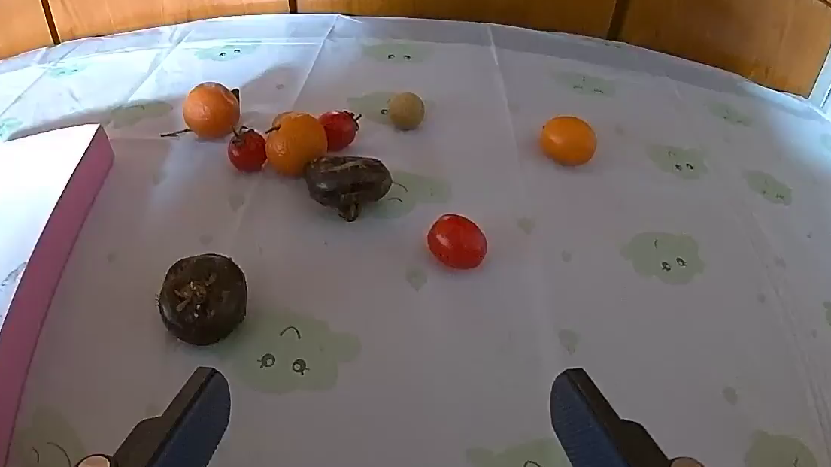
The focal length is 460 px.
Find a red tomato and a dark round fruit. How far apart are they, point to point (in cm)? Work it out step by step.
Red tomato: at (455, 238), depth ≈ 23.3 cm
Dark round fruit: at (204, 292), depth ≈ 19.4 cm
Difference across the image ≈ 11.9 cm
Depth difference = 23.3 - 19.4 = 3.9 cm
Total distance = √(difference across the image² + depth difference²) = √(11.9² + 3.9²) = 12.5 cm
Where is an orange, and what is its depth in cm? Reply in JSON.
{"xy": [568, 139], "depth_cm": 28.8}
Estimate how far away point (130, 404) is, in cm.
17.6
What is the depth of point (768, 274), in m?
0.244
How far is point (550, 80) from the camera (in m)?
0.390
